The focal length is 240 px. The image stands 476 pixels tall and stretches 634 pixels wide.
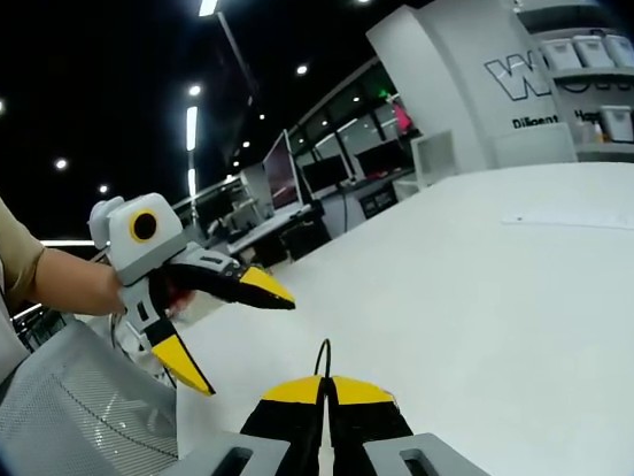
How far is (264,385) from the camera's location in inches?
8.79

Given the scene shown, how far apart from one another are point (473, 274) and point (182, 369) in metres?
0.316

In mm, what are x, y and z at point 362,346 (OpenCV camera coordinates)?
(46, 112, 231)

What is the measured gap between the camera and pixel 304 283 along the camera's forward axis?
463 mm

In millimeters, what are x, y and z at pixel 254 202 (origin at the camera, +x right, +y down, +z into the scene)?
(-1088, -616, 4115)

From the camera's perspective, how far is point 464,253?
1.028 feet

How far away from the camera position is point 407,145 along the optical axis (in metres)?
2.262

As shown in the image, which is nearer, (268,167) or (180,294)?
(180,294)

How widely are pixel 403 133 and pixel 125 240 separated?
2.566m

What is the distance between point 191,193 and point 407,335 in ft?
17.579

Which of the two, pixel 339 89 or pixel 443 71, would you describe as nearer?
pixel 443 71

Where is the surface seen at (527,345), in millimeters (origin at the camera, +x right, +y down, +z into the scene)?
(170, 83, 126)

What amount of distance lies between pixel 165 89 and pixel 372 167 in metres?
2.791

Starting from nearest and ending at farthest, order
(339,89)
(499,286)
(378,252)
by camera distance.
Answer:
1. (499,286)
2. (378,252)
3. (339,89)

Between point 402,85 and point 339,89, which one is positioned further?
point 339,89

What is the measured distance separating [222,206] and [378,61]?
3.172m

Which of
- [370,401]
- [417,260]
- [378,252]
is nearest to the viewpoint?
[370,401]

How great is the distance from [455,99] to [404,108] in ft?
1.951

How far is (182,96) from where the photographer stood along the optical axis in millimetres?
2129

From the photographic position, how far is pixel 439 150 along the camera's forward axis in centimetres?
164.9

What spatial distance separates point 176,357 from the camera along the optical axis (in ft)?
0.413

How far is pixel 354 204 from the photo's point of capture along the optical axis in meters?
2.113

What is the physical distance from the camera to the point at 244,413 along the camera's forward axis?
19.0 cm
